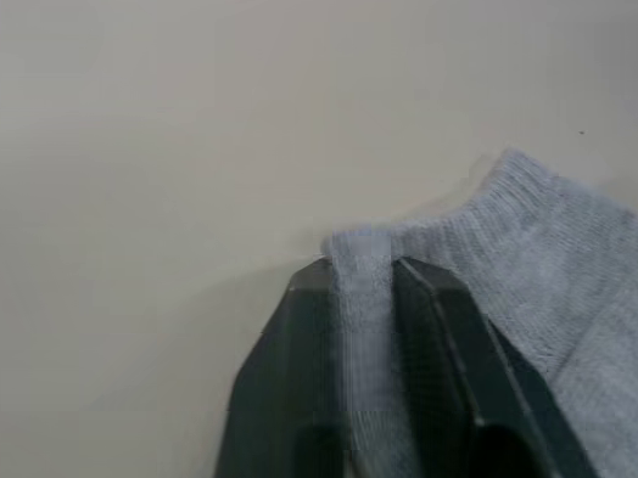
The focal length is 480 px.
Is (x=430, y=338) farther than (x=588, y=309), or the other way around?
(x=588, y=309)

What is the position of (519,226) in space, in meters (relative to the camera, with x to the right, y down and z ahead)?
(0.044, -0.003, 0.107)

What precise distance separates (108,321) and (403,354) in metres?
0.056

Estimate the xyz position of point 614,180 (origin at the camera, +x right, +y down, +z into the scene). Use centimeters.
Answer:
(7.5, -1.5, 12.3)

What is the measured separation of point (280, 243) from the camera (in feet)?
0.340

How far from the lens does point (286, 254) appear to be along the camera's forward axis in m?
0.102

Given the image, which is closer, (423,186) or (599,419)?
(599,419)

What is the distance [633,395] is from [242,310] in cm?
7.3

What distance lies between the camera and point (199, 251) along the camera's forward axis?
102 mm

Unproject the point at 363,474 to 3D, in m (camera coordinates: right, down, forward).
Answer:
(0.007, 0.038, 0.078)

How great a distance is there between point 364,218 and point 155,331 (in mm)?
50

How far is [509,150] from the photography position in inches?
4.73

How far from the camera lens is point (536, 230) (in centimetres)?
10.7

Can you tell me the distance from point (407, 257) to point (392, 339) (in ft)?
0.059

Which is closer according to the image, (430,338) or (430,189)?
(430,338)

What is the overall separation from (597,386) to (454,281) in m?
0.036

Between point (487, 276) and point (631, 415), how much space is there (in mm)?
34

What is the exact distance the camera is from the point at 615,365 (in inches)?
3.56

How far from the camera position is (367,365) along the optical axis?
8.8cm

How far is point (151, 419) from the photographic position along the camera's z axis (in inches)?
3.30

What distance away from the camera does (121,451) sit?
81 mm
